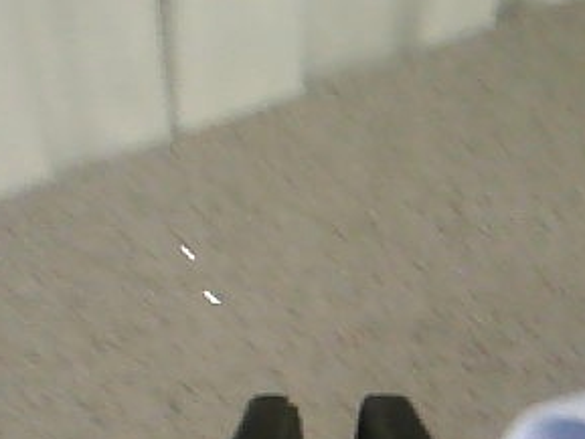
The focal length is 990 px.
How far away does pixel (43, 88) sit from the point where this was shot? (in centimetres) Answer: The depth is 49.9 centimetres.
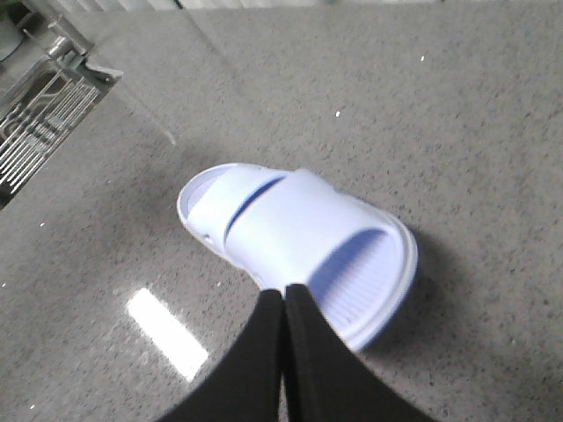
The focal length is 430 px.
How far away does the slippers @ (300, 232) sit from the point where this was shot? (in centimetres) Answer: The depth is 27.9 centimetres.
